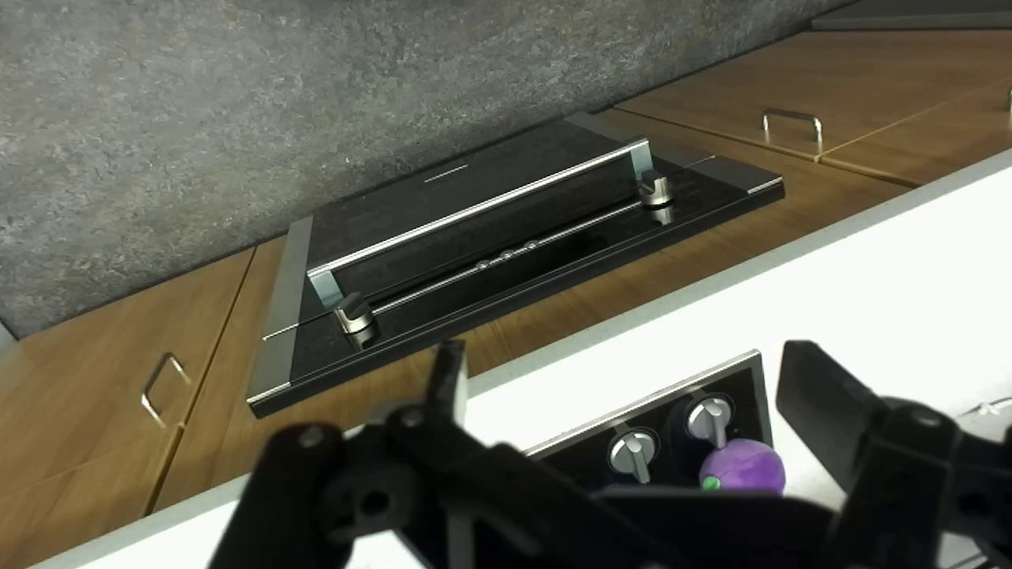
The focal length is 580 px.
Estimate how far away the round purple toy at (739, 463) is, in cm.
48.5
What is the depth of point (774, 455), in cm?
48.6
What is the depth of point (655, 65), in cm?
130.3
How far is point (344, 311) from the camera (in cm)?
61.8
